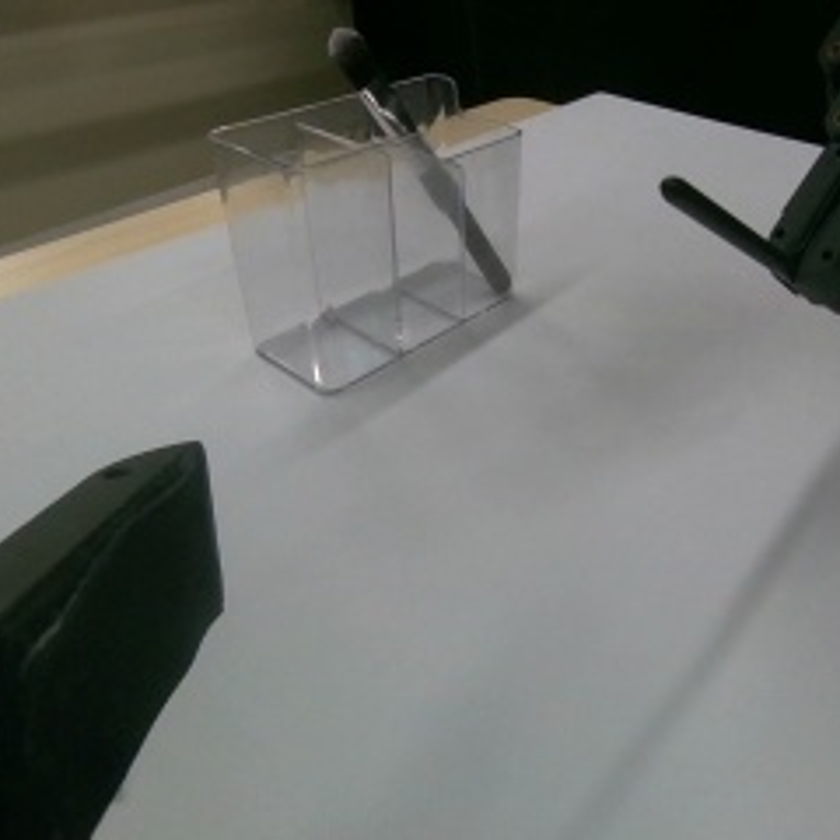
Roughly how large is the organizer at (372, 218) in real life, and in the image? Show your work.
Real size ~ 13.1 cm
Edges: (238, 269), (516, 198)
Size in pixels = sqrt((516 - 238)**2 + (269 - 198)**2) = 287 px
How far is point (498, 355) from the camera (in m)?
0.356
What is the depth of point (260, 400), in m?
0.325
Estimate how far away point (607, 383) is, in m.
0.340
